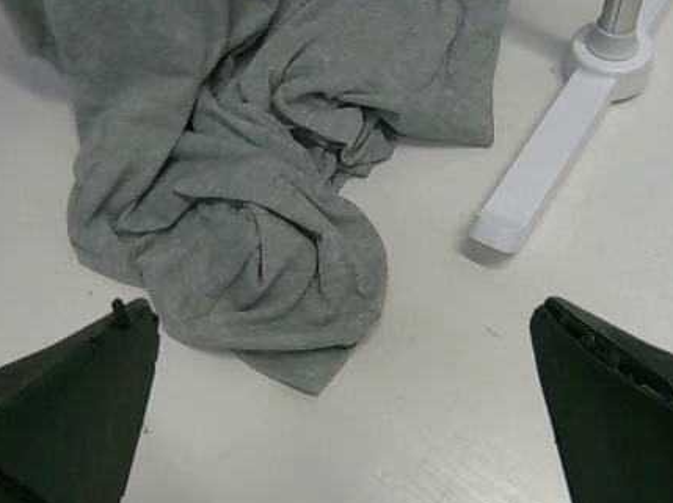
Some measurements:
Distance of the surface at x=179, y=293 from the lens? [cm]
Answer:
35.7cm
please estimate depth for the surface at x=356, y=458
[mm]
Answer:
330mm
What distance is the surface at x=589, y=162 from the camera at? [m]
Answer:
0.402m
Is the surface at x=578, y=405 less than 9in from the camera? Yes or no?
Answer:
yes
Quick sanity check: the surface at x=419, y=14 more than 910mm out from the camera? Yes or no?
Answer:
no
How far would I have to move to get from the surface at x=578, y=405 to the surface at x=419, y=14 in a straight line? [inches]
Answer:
14.3in
